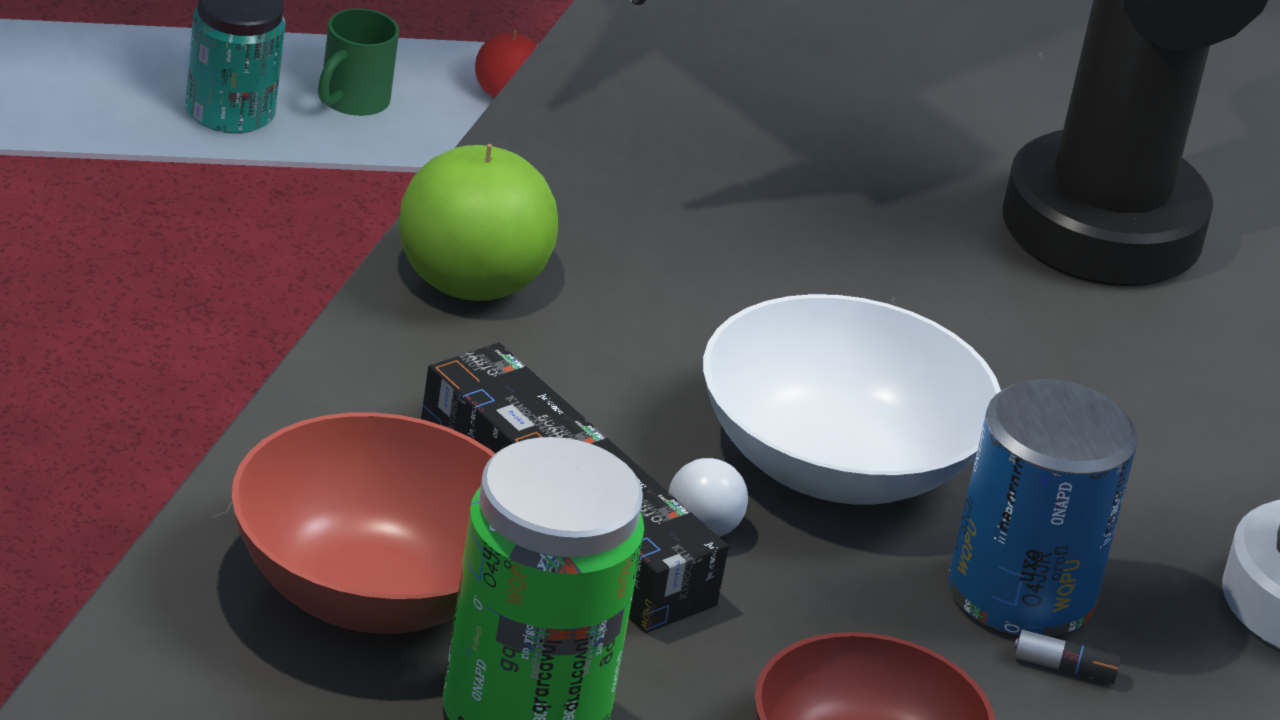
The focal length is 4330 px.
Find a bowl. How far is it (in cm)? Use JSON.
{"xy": [848, 396], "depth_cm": 225.7}
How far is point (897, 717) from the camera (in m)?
2.052
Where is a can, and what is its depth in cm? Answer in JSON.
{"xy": [1042, 507], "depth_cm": 207.3}
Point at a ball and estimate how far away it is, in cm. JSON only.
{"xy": [712, 493], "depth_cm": 212.8}
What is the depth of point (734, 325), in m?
2.227
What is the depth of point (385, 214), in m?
3.986
